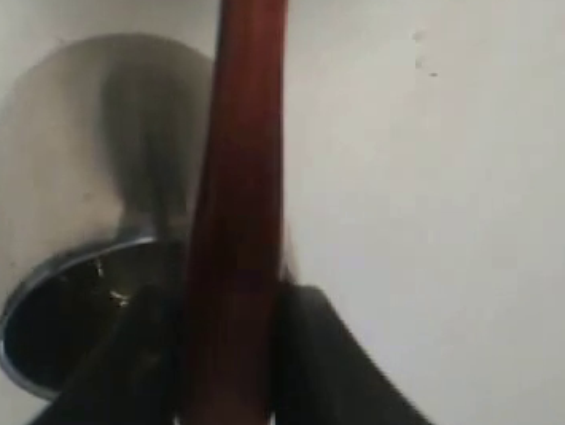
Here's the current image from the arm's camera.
The point at column 179, row 177 is at a depth of 16 centimetres.
The actual distance between the point at column 508, row 403 and the point at column 398, row 185 is close to 23 centimetres.
In this image, the depth of the point at column 411, row 40 is roughly 23 centimetres.
From the lens, the point at column 140, row 386 is about 9 centimetres away.
The 3D distance between the point at column 179, row 177 and the point at column 140, row 386 comes to 8 centimetres.
Looking at the point at column 403, row 37 and the point at column 508, row 403, what sits nearer the lens is the point at column 403, row 37.
The z-distance from the camera to the point at column 398, row 185 is 28 centimetres.
The camera sees the point at column 177, row 349 at a depth of 10 centimetres.
